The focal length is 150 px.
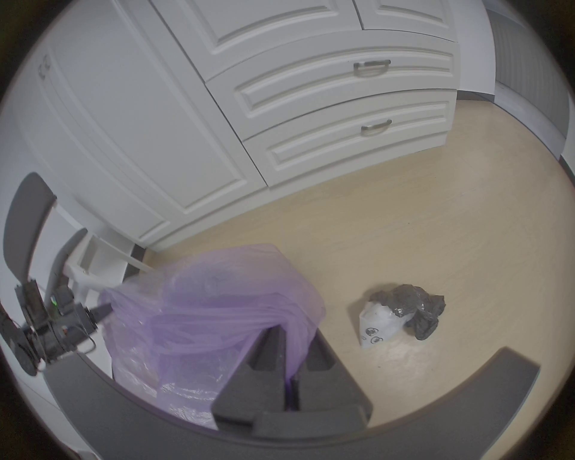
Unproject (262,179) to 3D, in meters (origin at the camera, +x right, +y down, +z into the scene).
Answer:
(-0.086, -0.170, 0.507)

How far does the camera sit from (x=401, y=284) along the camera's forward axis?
11.89 inches

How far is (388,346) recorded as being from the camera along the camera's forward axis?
245mm

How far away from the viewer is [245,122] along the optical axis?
0.346 meters

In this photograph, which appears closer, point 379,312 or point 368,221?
point 379,312

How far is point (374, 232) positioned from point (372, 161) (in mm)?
295

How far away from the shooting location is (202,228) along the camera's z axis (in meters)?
0.660

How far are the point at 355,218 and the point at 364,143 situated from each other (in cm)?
25.5

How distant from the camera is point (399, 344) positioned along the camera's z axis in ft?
0.779

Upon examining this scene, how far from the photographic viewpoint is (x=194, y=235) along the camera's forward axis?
27.00 inches

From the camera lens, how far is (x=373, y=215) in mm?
421

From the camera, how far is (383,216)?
40.8 cm

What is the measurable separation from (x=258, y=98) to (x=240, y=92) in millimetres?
45

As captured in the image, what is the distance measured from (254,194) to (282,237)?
200mm

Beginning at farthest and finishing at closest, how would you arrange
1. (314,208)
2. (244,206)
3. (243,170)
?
(244,206)
(314,208)
(243,170)

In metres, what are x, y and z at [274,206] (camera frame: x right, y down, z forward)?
(-0.051, -0.090, 0.589)

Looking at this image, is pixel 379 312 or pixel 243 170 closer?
pixel 379 312

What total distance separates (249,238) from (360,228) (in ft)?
1.212

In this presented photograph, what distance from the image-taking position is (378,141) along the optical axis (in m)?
0.433

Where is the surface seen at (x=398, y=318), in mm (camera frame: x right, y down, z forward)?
(200, 160, 221)

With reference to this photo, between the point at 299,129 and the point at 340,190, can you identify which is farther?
the point at 340,190

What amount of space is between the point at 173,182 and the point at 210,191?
0.132m

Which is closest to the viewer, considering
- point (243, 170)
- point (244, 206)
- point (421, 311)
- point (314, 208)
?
point (421, 311)
